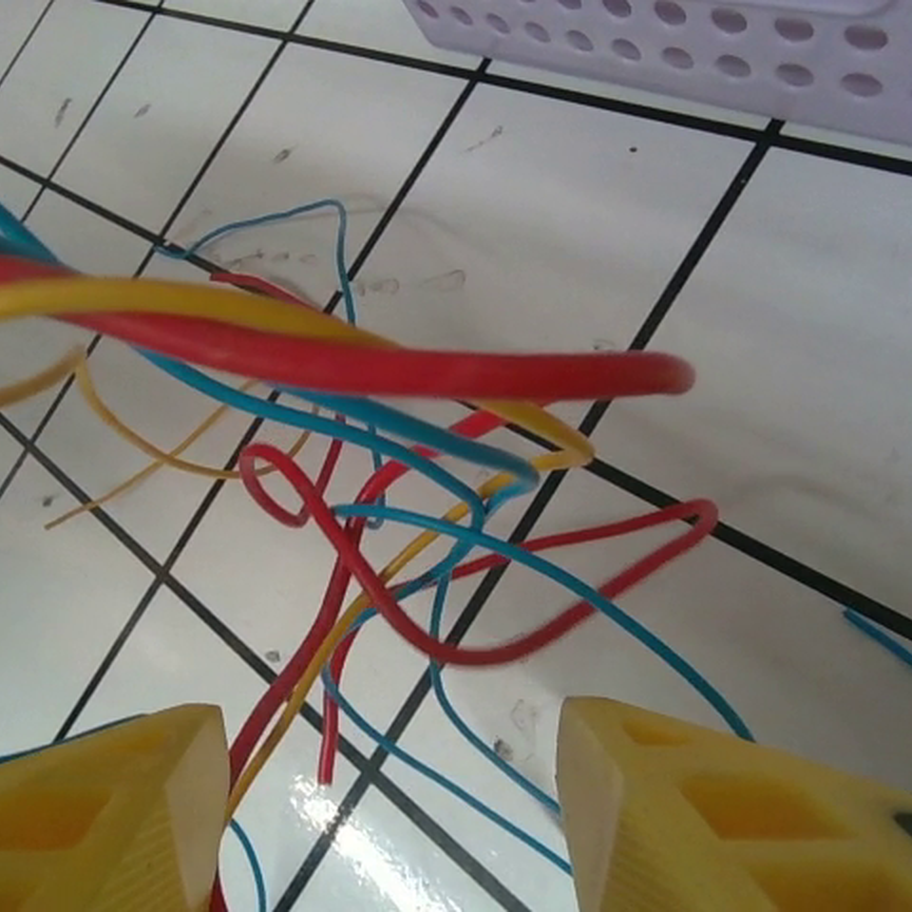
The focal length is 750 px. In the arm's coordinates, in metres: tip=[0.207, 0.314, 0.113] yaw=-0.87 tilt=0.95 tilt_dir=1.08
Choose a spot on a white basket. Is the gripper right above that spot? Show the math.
White basket: at (876, 67)
Going straight down, the gripper lands at: (590, 755)
Gap right in the image ≈ 0.087 m
Gap up in the image ≈ 0.136 m
Image right, in the arm's axes = (cos(yaw), sin(yaw)) = (cos(-0.87), sin(-0.87)) = (0.645, -0.764)
Image up, in the arm's axes = (-sin(yaw), cos(yaw)) = (0.764, 0.645)
Move = gap right · image right + gap up · image up = 0.087 · (0.645, -0.764) + 0.136 · (0.764, 0.645) = (0.160, 0.021) m
Goal = tip + move = (0.207, 0.314) + (0.160, 0.021) = (0.367, 0.335) m
Distance to move = √(0.160² + 0.021²) = 0.161 m
Lined up (within 0.02 m)? 0.161 ≥ 0.02, so no
